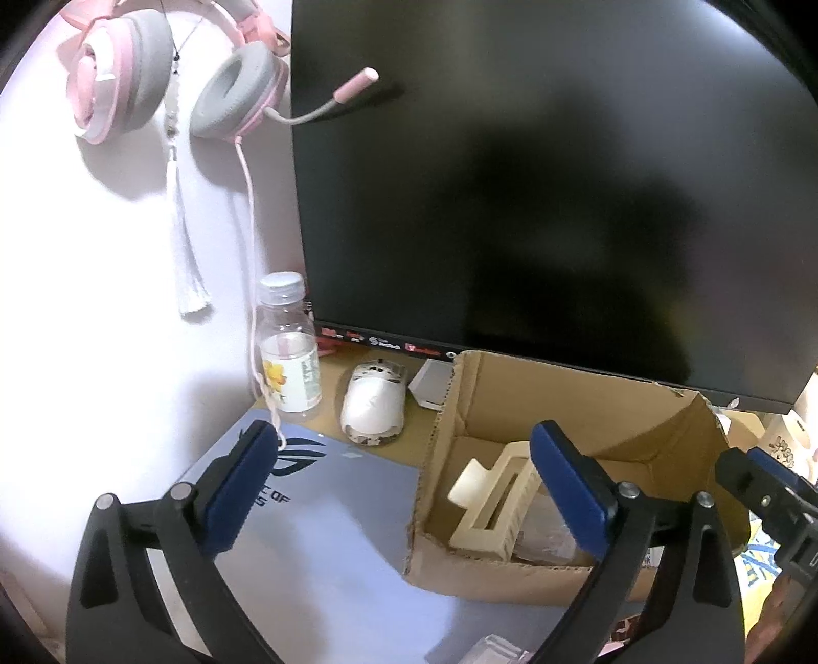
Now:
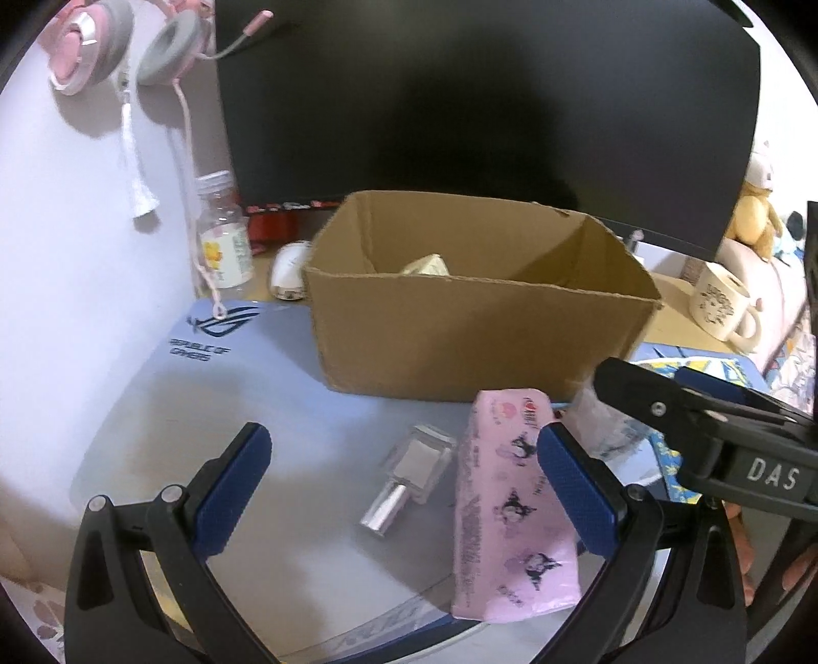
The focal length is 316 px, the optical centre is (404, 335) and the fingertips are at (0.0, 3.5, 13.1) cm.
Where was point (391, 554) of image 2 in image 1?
out of view
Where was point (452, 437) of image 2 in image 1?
[524, 651]
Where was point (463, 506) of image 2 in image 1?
out of view
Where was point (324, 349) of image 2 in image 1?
[414, 567]
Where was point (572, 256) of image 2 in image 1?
[670, 432]
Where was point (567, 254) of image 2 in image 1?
[667, 430]
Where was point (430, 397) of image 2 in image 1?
[509, 604]
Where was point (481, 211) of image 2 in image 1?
[590, 384]
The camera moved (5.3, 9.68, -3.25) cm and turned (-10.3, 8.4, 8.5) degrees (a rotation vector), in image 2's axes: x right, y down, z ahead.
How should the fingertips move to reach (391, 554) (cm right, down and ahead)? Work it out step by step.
In image 1: out of view, so can't triangulate
Depth ≈ 14.3 cm
Right of the camera ≈ -0.7 cm
Down from the camera ≈ 12.1 cm
Offset = (right, down, depth) - fingertips = (-0.7, 12.1, 14.3) - (0.0, 3.5, 13.1) = (-0.7, 8.6, 1.2) cm
Between the fingers? no
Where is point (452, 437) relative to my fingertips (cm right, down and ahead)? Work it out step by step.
In image 1: (524, 651)
Lens distortion: too large to triangulate
Depth ≈ 19.2 cm
Right of the camera ≈ 3.0 cm
Down from the camera ≈ 6.5 cm
Offset = (right, down, depth) - fingertips = (3.0, 6.5, 19.2) - (0.0, 3.5, 13.1) = (3.0, 3.0, 6.1) cm
Between the fingers? no
